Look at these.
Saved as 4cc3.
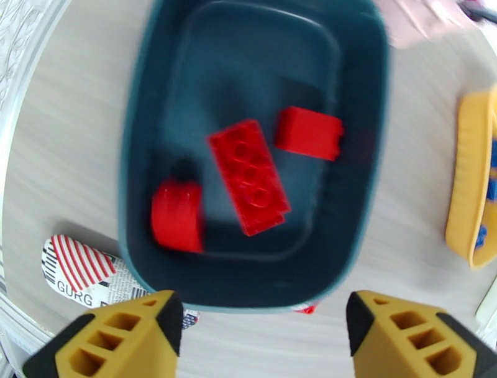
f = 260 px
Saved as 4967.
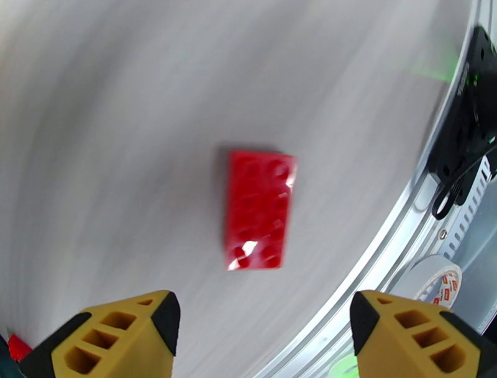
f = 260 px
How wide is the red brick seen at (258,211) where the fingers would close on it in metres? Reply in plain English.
Roughly 0.031 m.
